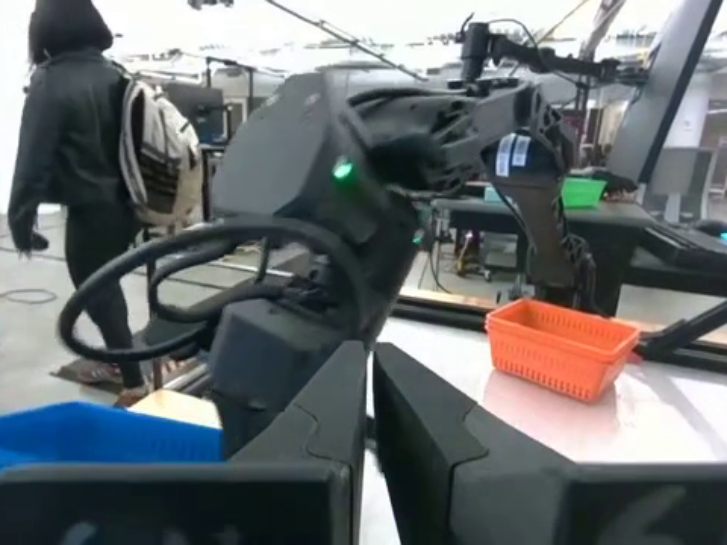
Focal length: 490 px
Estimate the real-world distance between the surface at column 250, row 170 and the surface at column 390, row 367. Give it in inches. 5.3 in.
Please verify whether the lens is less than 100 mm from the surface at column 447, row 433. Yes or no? Yes.
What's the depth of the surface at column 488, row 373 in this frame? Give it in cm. 54.3 cm.
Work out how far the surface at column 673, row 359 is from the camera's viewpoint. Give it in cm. 59.1 cm.
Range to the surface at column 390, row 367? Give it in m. 0.090 m.
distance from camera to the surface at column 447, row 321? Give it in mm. 664 mm.
